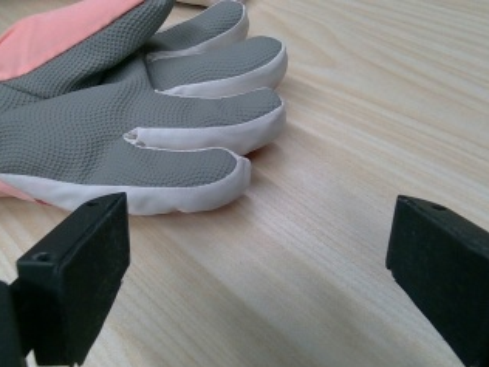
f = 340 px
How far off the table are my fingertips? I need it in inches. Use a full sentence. To bring its tips level with the table, the hand must descend 1.3 in.
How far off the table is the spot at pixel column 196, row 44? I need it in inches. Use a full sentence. Relative to the table, the height of the spot at pixel column 196, row 44 is 1.0 in.
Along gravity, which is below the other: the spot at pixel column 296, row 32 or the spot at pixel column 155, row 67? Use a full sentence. Of the spot at pixel column 296, row 32 and the spot at pixel column 155, row 67, the spot at pixel column 296, row 32 is lower.
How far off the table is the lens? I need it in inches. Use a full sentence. The camera is 5.3 in above the table.
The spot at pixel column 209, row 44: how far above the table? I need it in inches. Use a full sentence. Relative to the table, the height of the spot at pixel column 209, row 44 is 0.9 in.
